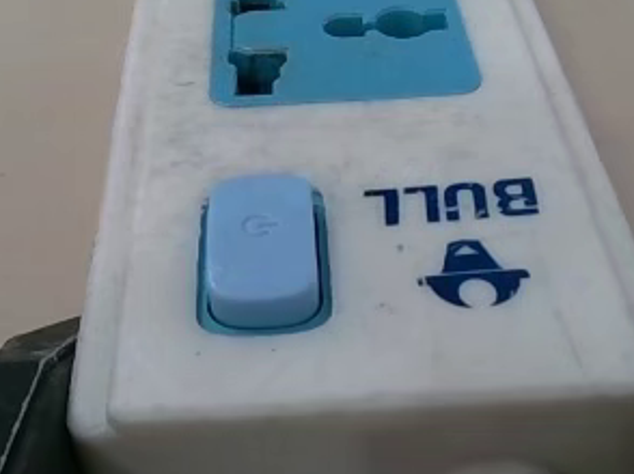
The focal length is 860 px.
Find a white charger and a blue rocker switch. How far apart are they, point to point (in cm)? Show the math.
White charger: pixel (376, 324), depth ≈ 7.7 cm
Blue rocker switch: pixel (259, 259), depth ≈ 7.9 cm
Offset across the image ≈ 1.2 cm
Depth offset = 7.9 - 7.7 = 0.2 cm
Total distance = √(offset across the image² + depth offset²) = √(1.2² + 0.2²) = 1.2 cm
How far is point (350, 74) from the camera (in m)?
0.103
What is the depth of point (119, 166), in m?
0.094
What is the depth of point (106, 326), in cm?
7.8
